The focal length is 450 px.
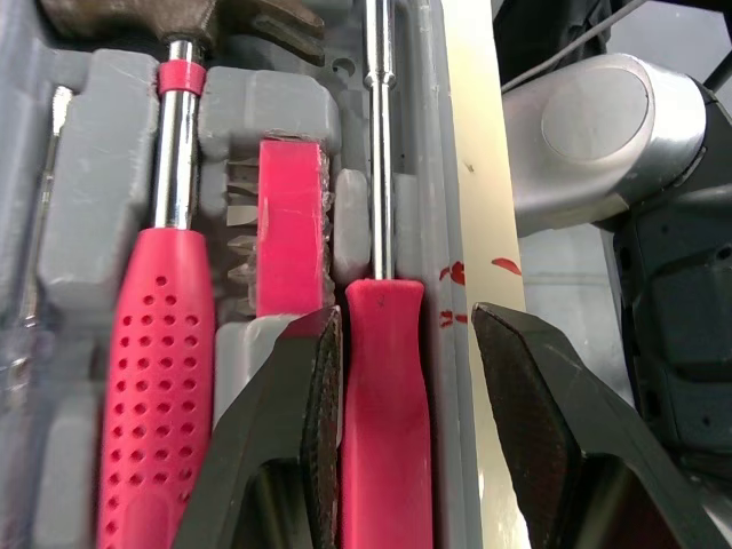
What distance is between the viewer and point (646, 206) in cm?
24.8

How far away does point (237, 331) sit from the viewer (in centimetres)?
10.4

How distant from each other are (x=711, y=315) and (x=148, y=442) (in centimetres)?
22.8

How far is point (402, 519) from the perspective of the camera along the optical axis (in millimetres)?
97

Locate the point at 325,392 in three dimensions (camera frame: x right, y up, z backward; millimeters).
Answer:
(-7, -20, -77)

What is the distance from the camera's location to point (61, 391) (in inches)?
3.99

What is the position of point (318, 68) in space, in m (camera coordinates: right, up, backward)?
(-0.015, 0.061, -0.132)

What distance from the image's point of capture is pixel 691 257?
215 mm

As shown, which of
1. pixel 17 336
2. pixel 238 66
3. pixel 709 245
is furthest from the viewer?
pixel 709 245

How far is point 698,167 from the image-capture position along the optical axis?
23.6cm

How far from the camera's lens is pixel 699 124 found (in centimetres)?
23.5

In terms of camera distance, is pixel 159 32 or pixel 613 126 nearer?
pixel 159 32

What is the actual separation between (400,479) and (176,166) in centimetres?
9.1

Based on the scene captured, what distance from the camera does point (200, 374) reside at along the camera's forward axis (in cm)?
9.9

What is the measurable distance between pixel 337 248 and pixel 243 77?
53 mm

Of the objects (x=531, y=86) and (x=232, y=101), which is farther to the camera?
(x=531, y=86)
